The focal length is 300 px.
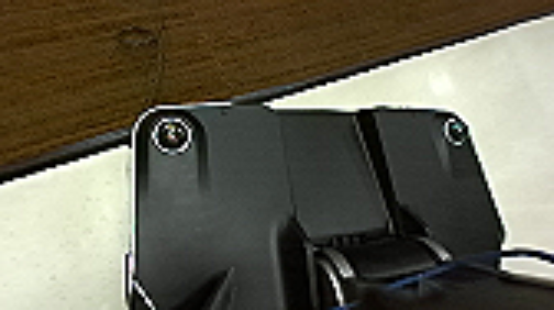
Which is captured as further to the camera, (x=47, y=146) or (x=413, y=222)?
(x=47, y=146)

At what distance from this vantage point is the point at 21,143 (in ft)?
2.055

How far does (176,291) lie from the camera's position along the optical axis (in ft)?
1.259

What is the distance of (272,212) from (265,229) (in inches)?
1.01

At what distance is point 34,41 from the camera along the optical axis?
0.678 m

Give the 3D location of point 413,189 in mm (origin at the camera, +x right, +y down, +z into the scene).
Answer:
(245, 62, 537)

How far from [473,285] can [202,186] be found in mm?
335

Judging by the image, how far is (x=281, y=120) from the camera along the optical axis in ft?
1.692

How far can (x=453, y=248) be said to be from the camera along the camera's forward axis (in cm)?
53.9

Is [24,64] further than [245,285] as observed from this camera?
Yes

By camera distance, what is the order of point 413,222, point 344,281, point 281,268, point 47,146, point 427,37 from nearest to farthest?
point 344,281, point 281,268, point 413,222, point 47,146, point 427,37

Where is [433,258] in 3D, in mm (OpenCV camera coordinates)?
(205, 136, 392)

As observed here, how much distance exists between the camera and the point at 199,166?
433mm

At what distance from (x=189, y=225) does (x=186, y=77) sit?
0.463 metres

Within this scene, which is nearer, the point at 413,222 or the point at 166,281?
the point at 166,281

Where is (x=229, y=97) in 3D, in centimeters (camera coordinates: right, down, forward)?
(-12.4, -15.1, 77.9)

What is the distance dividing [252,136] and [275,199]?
0.334ft

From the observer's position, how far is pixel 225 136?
45.2 centimetres

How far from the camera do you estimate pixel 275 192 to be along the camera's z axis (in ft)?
1.472

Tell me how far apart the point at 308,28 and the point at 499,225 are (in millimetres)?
698

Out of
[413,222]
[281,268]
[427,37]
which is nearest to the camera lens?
[281,268]

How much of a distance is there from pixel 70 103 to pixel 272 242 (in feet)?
1.868

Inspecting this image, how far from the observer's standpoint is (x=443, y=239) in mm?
535
